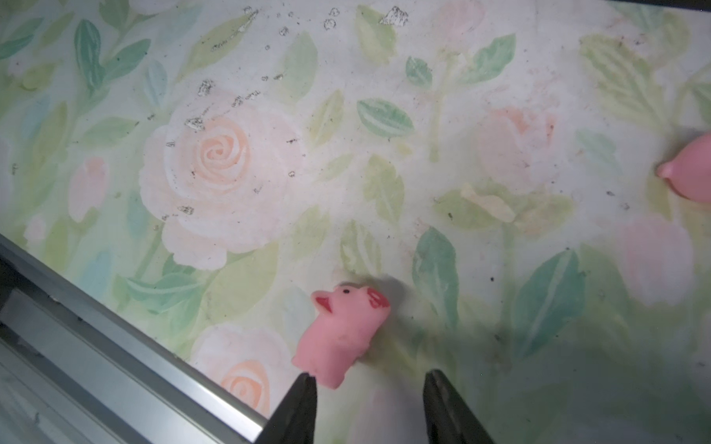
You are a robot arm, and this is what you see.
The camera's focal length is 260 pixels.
In the real scene, the small pig at (342, 330) and the metal rail at (105, 341) are separated by 15.7 centimeters, point to point.
Of the small pig at (342, 330) and the metal rail at (105, 341), the one sitting further away is the metal rail.
The camera sees the spot at pixel (496, 347) at a depth of 12.3 centimeters.
The distance between the camera and the spot at pixel (647, 354) comes out to 11.1 centimeters.
